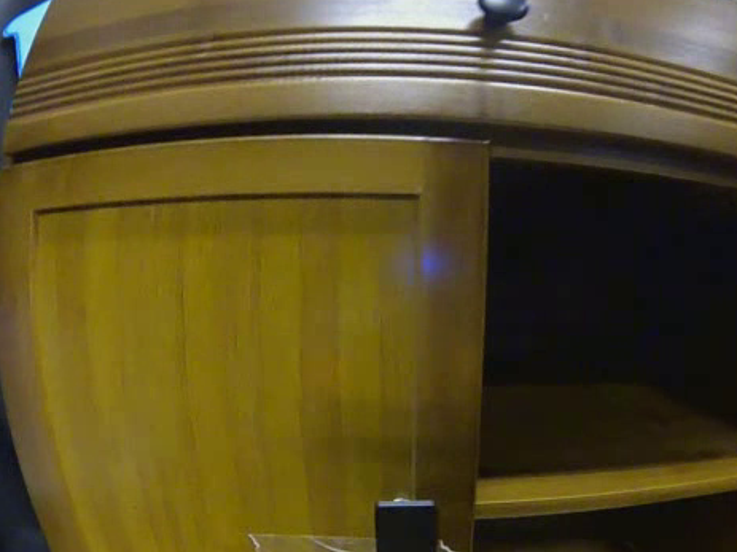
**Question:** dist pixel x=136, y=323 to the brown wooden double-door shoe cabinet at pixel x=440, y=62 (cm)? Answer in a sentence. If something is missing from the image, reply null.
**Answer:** The real-world distance between pixel x=136, y=323 and the brown wooden double-door shoe cabinet at pixel x=440, y=62 is approximately 21.1 cm.

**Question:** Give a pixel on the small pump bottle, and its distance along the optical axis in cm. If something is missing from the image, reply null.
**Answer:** null

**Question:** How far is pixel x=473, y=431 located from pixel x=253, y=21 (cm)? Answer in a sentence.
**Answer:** Pixel x=473, y=431 and pixel x=253, y=21 are 27.3 cm apart.

